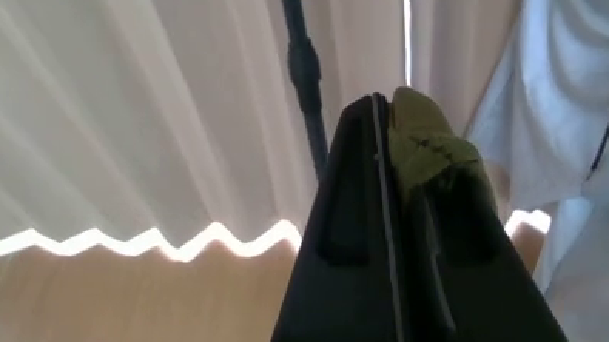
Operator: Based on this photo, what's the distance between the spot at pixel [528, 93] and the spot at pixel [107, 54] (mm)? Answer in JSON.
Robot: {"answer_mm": 611}
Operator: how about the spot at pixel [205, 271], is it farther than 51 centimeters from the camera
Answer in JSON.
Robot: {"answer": true}
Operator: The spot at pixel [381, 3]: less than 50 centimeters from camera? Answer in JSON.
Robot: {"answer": false}
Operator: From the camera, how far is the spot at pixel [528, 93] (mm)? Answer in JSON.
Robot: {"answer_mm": 588}
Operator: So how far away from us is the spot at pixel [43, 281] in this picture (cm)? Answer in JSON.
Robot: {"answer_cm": 128.5}
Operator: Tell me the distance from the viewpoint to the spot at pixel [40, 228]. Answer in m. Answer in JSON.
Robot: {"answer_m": 1.215}
